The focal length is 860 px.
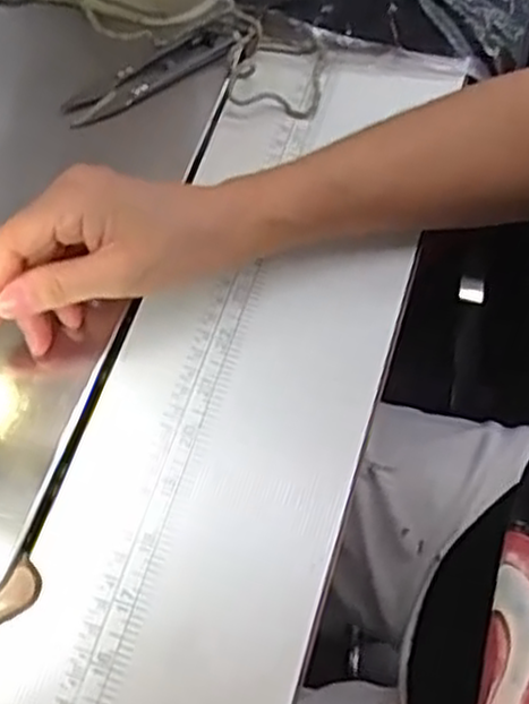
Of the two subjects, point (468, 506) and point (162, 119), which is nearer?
point (162, 119)

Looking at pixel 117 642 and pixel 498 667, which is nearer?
pixel 498 667

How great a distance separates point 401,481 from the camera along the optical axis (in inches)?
21.96

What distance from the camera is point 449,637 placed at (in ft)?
1.988

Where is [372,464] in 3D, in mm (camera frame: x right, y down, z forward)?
(69, 73, 559)

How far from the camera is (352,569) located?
57.5 centimetres

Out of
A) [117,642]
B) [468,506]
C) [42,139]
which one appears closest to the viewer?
[117,642]

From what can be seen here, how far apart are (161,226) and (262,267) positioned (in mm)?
60

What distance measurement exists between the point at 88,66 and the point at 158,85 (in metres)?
0.040

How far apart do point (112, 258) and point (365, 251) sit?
0.129 meters

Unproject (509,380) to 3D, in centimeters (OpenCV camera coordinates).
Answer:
(32.2, 3.8, 115.0)

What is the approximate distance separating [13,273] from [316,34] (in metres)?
0.226

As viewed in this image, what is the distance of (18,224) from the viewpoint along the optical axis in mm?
354

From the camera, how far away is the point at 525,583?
11.95 inches

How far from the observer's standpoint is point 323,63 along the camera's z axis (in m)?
0.479

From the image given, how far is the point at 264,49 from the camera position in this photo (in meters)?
0.476

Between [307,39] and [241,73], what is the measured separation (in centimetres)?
4.4

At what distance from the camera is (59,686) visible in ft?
1.086

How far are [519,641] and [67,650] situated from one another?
0.562ft

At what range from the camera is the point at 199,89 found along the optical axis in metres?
0.477

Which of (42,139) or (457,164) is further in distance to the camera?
(42,139)

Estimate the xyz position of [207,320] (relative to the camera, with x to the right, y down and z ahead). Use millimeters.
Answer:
(-27, -15, 406)

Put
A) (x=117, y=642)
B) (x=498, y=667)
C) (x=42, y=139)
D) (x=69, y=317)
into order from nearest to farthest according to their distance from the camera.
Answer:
(x=498, y=667) → (x=117, y=642) → (x=69, y=317) → (x=42, y=139)
